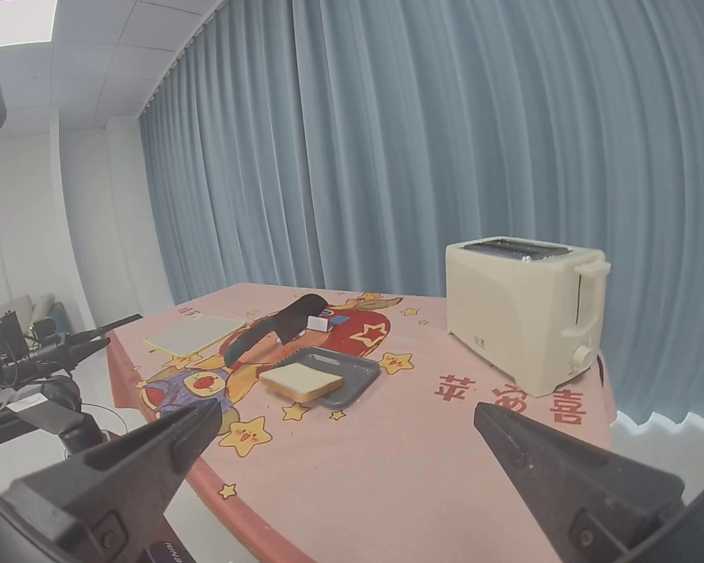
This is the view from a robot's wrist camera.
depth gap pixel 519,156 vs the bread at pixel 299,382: 471 mm.
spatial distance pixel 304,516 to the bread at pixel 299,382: 177 mm.
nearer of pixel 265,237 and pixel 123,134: Pixel 265,237.
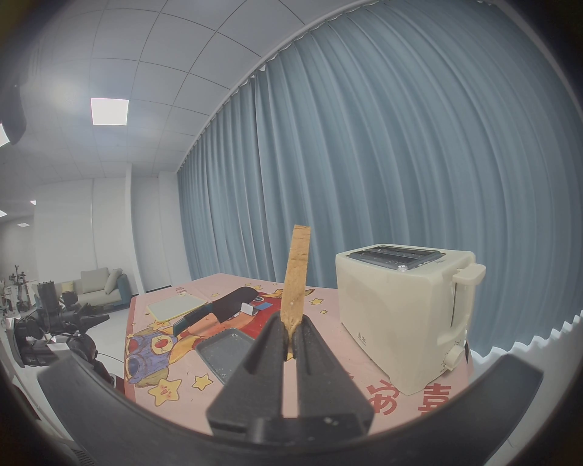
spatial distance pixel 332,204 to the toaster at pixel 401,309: 898 mm.
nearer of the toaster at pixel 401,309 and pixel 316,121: The toaster at pixel 401,309.
